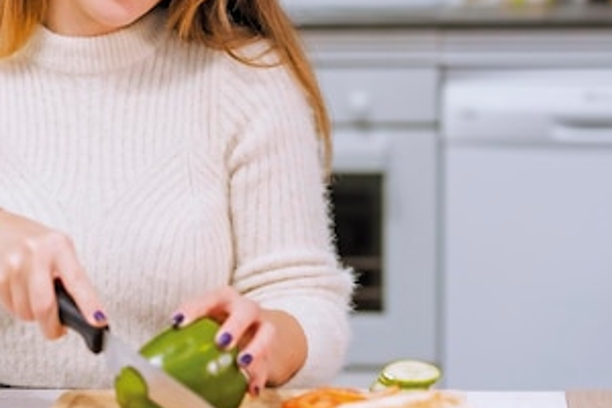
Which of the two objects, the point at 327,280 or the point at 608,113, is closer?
the point at 327,280

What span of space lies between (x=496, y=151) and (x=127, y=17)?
69.9 inches

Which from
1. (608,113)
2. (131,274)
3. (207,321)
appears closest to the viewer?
(207,321)

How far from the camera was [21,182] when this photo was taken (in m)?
1.72

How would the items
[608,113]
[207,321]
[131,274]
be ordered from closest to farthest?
[207,321] < [131,274] < [608,113]

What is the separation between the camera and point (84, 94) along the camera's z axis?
176cm

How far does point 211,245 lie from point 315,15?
1.72m

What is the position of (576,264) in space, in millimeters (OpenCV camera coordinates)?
(498, 110, 3374)

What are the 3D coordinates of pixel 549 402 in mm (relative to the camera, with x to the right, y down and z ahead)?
(193, 157, 1453)

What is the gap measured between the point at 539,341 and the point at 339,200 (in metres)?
0.45

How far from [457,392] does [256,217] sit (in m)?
0.35

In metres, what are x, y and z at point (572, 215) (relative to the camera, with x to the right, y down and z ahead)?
(0.49, 0.02, 3.36)

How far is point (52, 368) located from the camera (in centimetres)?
169

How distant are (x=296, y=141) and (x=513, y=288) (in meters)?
1.69

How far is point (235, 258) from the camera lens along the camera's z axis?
1748mm

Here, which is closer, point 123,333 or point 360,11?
point 123,333

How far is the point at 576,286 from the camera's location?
133 inches

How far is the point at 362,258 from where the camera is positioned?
3.45 meters

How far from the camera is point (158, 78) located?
178 cm

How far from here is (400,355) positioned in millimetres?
3436

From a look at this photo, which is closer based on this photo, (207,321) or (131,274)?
(207,321)

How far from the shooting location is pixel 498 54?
3.36m

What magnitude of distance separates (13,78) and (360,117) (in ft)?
5.44
